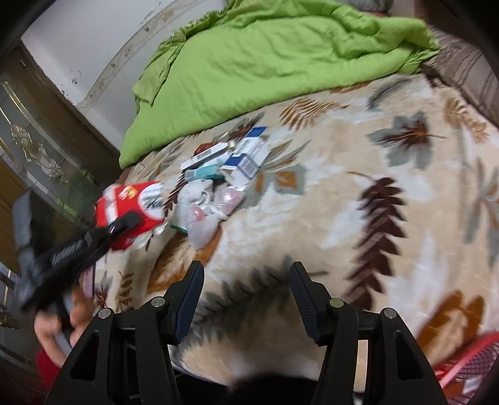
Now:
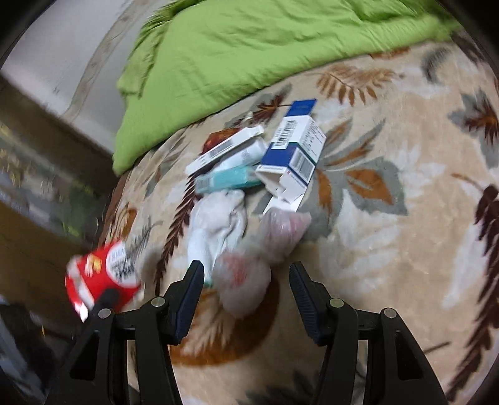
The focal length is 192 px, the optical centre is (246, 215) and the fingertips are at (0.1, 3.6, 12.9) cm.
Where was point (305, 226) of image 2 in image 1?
[240, 199]
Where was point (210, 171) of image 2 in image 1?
[196, 168]
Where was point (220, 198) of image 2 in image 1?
[197, 182]
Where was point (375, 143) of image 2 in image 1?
[299, 155]
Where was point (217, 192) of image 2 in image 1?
[196, 180]
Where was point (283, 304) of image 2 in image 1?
[222, 240]
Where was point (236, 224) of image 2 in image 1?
[205, 199]
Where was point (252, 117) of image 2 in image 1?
[227, 136]
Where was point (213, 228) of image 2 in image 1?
[191, 199]
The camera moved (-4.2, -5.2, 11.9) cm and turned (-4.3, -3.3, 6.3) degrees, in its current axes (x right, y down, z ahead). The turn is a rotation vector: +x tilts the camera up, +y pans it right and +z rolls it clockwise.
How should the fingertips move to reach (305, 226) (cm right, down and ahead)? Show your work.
In image 1: (240, 199)
Lens distortion: small
Without the rotation = (240, 199) rotated by (4.3, 3.3, -6.3) degrees = (249, 185)
Disparity in x = 249 - 305 = -56 px
Pixels from centre = 249 - 246 = 3 px
Depth = (focal length × move right - pixels from centre × move ahead) / disparity = (192 × (-4.2) - 3 × 11.9) / (-56) = (-806.4 - 35.7) / (-56) = -842.1 / (-56) = 15.0 cm
Right of the camera ≈ 4.8 cm
Down from the camera ≈ 0.9 cm
From the fingertips = (right, down, depth) - fingertips = (4.8, 0.9, 15.0) - (0.1, 3.6, 12.9) = (4.7, -2.7, 2.1) cm
Between the fingers? no
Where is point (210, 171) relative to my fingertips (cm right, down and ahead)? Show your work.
In image 1: (196, 168)
Lens distortion: small
Without the rotation = (196, 168) rotated by (4.3, 3.3, -6.3) degrees = (201, 158)
Disparity in y = 158 - 171 = -13 px
Pixels from centre = 158 - 215 = -57 px
Depth = (focal length × move down - pixels from centre × move ahead) / disparity = (192 × (-5.2) - (-57) × 11.9) / (-13) = (-998.4 - (-678.3)) / (-13) = -320.1 / (-13) = 24.6 cm
Right of the camera ≈ -4.6 cm
Down from the camera ≈ -5.8 cm
From the fingertips = (right, down, depth) - fingertips = (-4.6, -5.8, 24.6) - (0.1, 3.6, 12.9) = (-4.7, -9.4, 11.7) cm
Between the fingers? no
